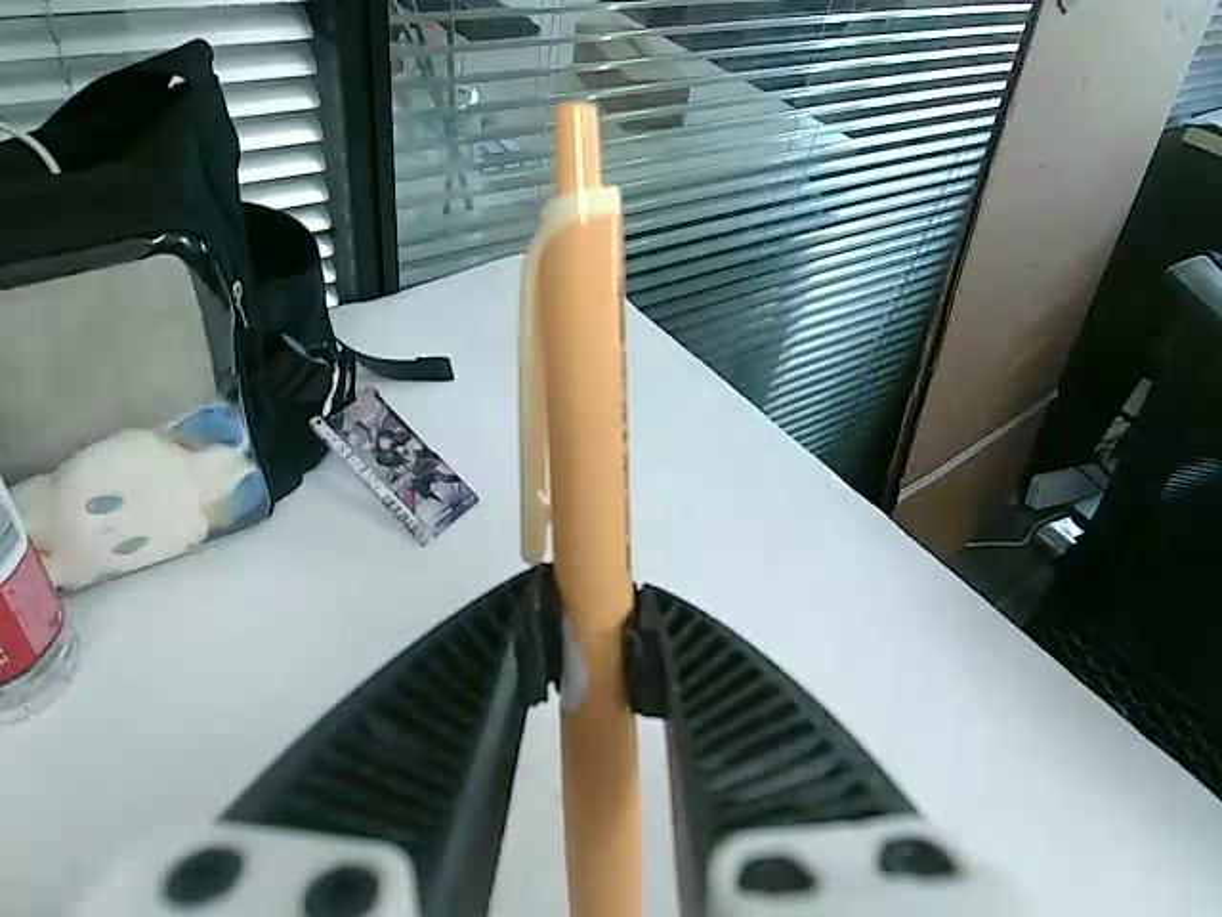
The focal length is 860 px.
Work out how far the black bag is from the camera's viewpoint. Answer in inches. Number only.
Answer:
15.4
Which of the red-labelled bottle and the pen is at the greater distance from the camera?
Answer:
red-labelled bottle
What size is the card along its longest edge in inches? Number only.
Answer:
3.8
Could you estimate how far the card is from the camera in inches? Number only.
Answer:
20.4
